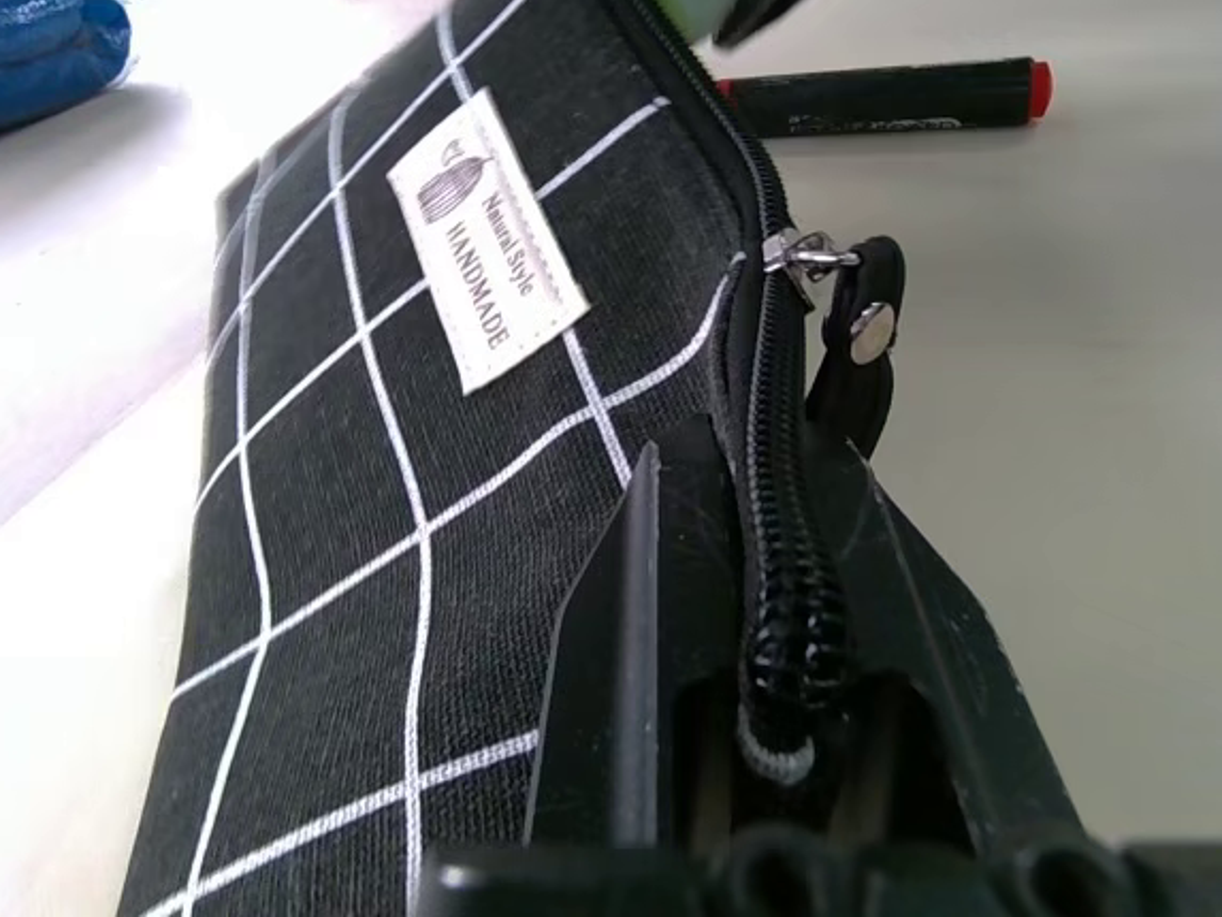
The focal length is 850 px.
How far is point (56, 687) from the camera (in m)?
0.148
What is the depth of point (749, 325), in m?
0.097
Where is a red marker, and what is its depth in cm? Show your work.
Pixel: (883, 97)
Edges: (884, 69), (888, 133)
Apparent span = sqrt((888 - 884)**2 + (133 - 69)**2) = 64 px
Real span ~ 1.8 cm
Distance = focal length * real span / apparent span = 850 * 1.8 / 64 = 23.9 cm
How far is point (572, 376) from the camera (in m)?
0.124
